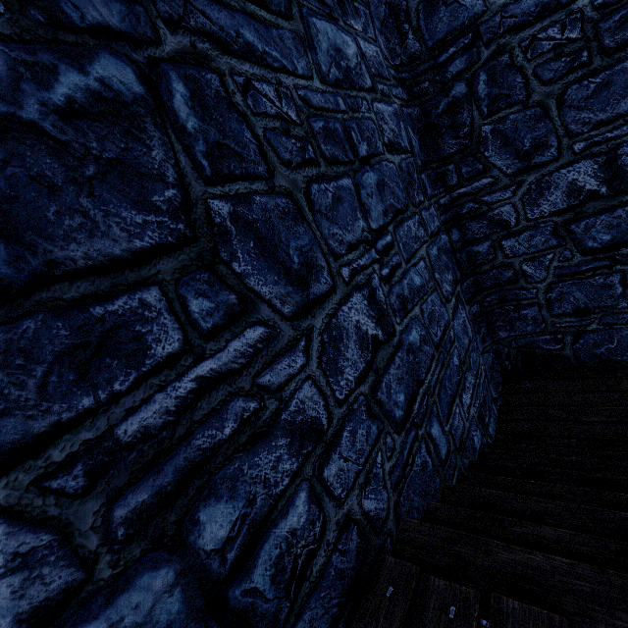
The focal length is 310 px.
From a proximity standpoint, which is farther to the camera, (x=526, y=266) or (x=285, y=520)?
(x=526, y=266)

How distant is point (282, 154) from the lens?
1991 millimetres

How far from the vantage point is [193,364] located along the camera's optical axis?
1.31 meters

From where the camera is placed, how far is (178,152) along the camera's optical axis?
56.1 inches

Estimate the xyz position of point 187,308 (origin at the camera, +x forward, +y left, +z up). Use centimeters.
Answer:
(133, 53, 2)

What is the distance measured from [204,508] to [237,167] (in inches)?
63.8

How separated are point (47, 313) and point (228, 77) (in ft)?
5.13

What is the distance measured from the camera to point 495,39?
374 centimetres

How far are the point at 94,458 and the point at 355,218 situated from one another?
226cm

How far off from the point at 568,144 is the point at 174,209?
185 inches

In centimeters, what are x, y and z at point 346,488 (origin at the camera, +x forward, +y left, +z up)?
(192, -20, -106)

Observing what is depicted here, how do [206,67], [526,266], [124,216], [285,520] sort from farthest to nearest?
1. [526,266]
2. [206,67]
3. [285,520]
4. [124,216]

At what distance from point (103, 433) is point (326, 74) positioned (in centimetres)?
297

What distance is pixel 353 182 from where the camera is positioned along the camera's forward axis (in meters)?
2.66

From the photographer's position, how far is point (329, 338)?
6.68 ft

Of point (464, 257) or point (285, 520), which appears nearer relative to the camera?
point (285, 520)

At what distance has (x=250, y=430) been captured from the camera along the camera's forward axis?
4.81 ft

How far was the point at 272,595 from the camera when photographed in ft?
4.61

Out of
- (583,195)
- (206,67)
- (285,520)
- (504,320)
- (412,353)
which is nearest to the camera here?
(285,520)

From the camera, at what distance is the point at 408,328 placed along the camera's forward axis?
2.99 m

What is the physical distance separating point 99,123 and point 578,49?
4.84m

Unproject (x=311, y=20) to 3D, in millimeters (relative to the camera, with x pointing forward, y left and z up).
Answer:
(2582, 20, 2417)

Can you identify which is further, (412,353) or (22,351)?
(412,353)
